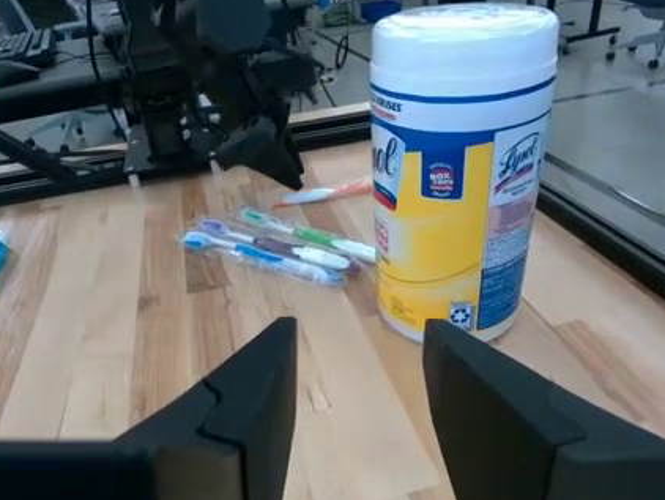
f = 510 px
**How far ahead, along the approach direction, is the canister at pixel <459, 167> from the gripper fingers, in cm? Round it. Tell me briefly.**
Approximately 19 centimetres.

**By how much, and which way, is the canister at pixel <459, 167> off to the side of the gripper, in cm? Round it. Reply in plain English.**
7 centimetres right to line up with the canister at pixel <459, 167>.

